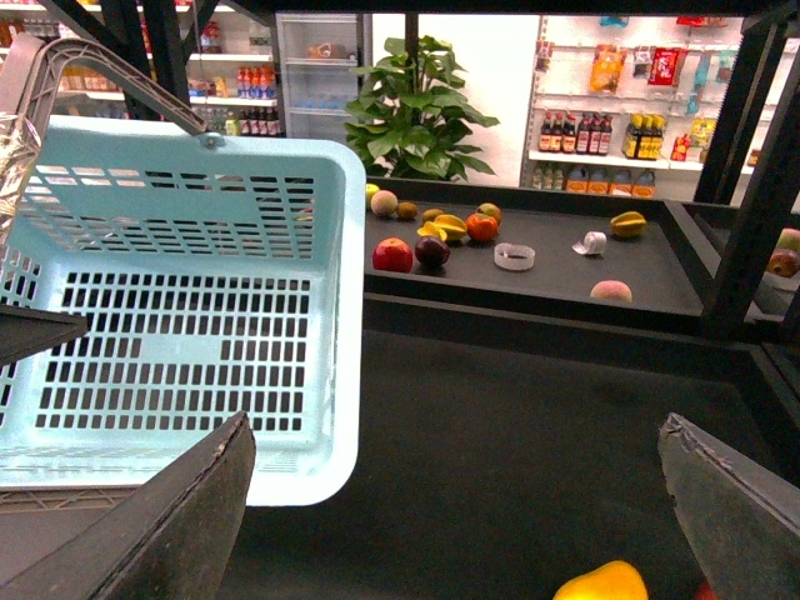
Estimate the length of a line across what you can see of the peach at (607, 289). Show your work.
Actual size ≈ 7.4 cm
Edge pixels: (593, 288), (632, 292)
Size in pixels = √((632 − 593)² + (292 − 288)²) = 39 px
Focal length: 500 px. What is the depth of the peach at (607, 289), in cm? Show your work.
Depth = focal length × actual size ÷ size in pixels = 500 × 7.4 ÷ 39 = 94.9 cm
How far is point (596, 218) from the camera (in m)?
1.45
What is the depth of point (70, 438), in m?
0.49
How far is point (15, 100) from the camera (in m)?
0.23
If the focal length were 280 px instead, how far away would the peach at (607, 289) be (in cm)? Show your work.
Depth = focal length × actual size ÷ size in pixels = 280 × 7.4 ÷ 39 = 53.1 cm
